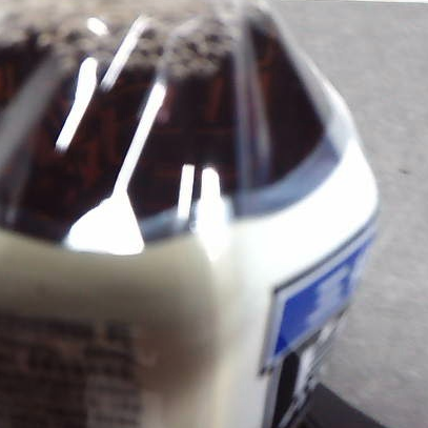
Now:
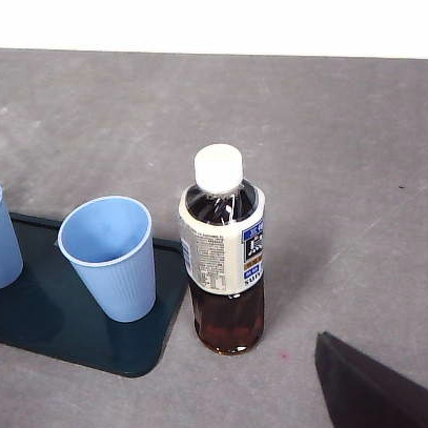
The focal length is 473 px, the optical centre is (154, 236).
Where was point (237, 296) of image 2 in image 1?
out of view
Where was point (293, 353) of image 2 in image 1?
out of view
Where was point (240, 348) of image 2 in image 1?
out of view
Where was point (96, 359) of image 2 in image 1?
out of view
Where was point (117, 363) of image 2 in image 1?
out of view
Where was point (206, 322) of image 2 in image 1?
out of view
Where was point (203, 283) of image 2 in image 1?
out of view
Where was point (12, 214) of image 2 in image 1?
out of view
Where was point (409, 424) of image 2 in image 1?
on the gripper
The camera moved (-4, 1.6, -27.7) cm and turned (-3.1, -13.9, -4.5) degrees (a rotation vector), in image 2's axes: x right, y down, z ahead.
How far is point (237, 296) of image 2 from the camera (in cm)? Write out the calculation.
Match in image 1: out of view, so can't triangulate
Depth ≈ 36.8 cm
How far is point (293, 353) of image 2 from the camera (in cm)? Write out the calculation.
Match in image 1: out of view, so can't triangulate
Depth ≈ 42.7 cm
